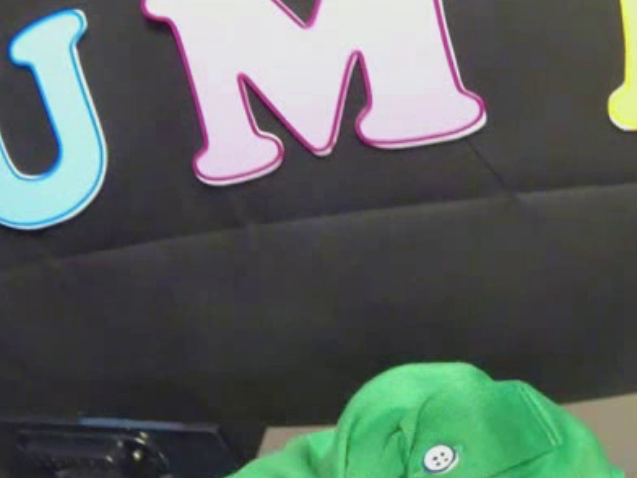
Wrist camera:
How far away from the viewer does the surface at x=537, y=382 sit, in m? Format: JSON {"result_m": 0.785}
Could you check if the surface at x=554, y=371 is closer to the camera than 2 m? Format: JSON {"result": true}
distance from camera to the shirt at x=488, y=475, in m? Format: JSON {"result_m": 0.129}
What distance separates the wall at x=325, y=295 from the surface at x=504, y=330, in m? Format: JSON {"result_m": 0.273}
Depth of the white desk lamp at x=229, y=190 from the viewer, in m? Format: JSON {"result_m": null}
